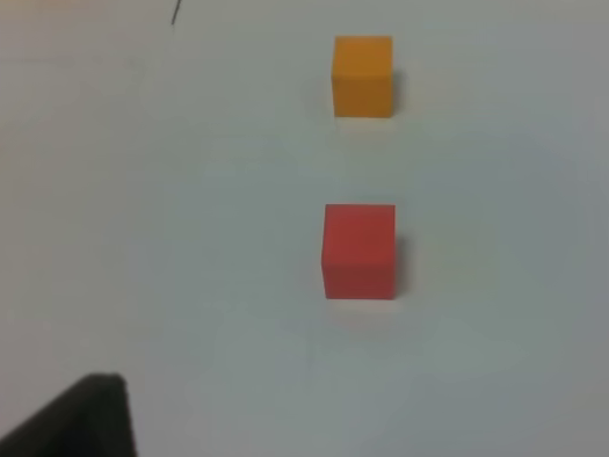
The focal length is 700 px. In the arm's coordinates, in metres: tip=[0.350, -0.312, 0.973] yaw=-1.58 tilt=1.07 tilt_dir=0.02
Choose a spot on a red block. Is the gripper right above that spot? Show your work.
Red block: at (357, 258)
Where the gripper would land: below the image
Offset right in the image ≈ -0.010 m
Offset up in the image ≈ 0.178 m
Image right, in the arm's axes = (cos(yaw), sin(yaw)) = (cos(-1.58), sin(-1.58)) = (-0.009, -1.000)
Image up, in the arm's axes = (-sin(yaw), cos(yaw)) = (1.000, -0.009)
Move = offset right × image right + offset up × image up = -0.010 × (-0.009, -1.000) + 0.178 × (1.000, -0.009) = (0.178, 0.008) m
New position = tip + move = (0.350, -0.312) + (0.178, 0.008) = (0.528, -0.304) m
Distance to move = √(0.178² + 0.008²) = 0.178 m
Lined up (within 0.02 m)? 0.178 ≥ 0.02, so no
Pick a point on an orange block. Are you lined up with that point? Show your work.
Orange block: at (363, 58)
Where the gripper would land: below the image
Offset right in the image ≈ -0.003 m
Offset up in the image ≈ 0.344 m
Image right, in the arm's axes = (cos(yaw), sin(yaw)) = (cos(-1.58), sin(-1.58)) = (-0.009, -1.000)
Image up, in the arm's axes = (-sin(yaw), cos(yaw)) = (1.000, -0.009)
Move = offset right × image right + offset up × image up = -0.003 × (-0.009, -1.000) + 0.344 × (1.000, -0.009) = (0.344, 0.000) m
New position = tip + move = (0.350, -0.312) + (0.344, 0.000) = (0.694, -0.312) m
Distance to move = √(0.344² + 0.000²) = 0.344 m
Lined up (within 0.02 m)? 0.344 ≥ 0.02, so no
